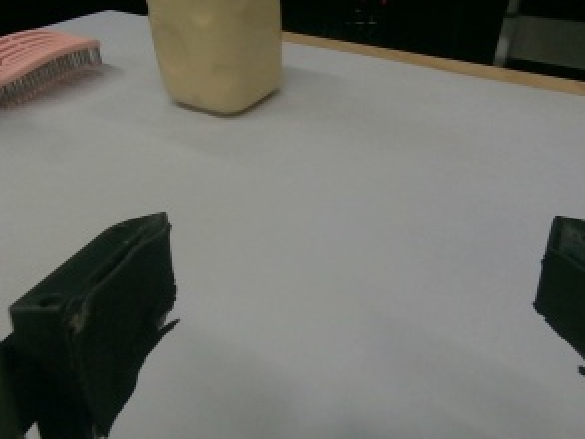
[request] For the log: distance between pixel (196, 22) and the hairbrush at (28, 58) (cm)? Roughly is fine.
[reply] 17 cm
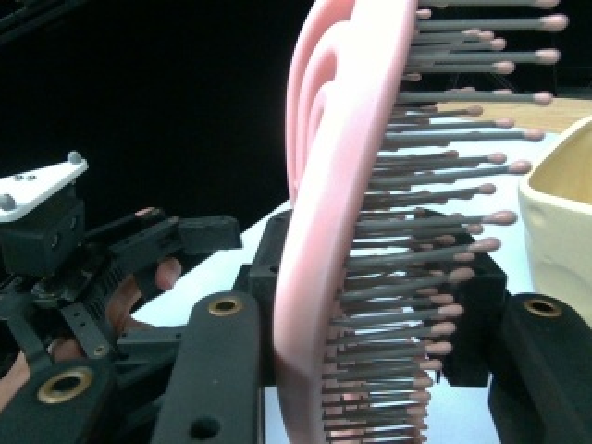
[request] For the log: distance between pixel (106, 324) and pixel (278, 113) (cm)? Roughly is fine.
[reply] 105 cm
